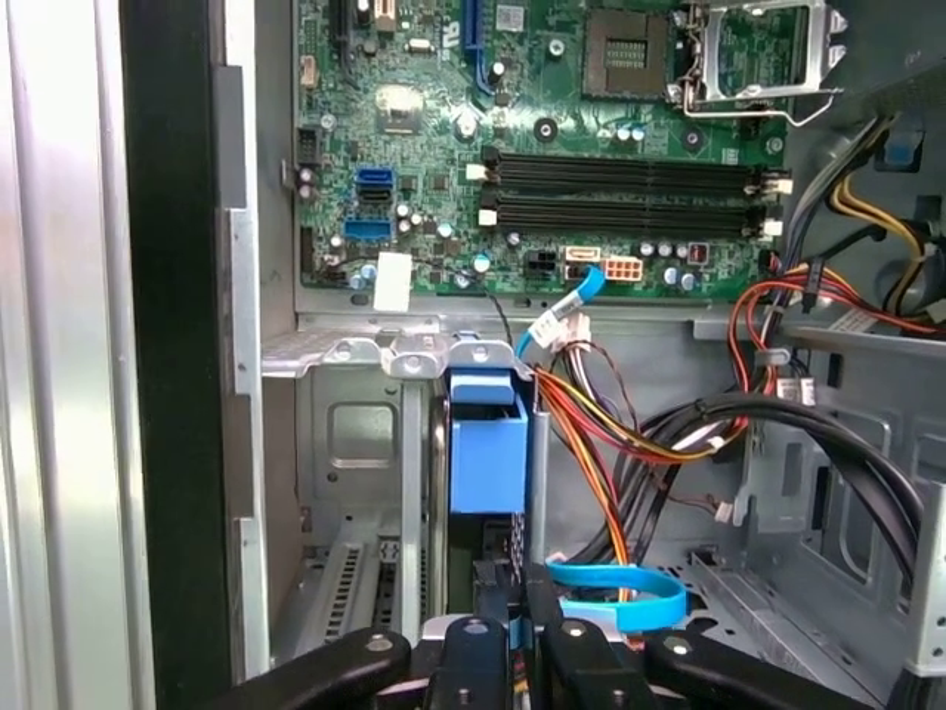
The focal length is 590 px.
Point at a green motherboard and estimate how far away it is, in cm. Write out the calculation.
Pixel: (445, 110)
Opposite edges: (297, 150), (782, 150)
Apparent size = 782 - 297 = 485 px
Actual size: about 24.0 cm
Distance from the camera = focal length * actual size / apparent size = 590 * 24.0 / 485 = 29.2 cm
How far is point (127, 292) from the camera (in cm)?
13.0
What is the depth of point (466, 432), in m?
0.16
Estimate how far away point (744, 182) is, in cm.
29.1
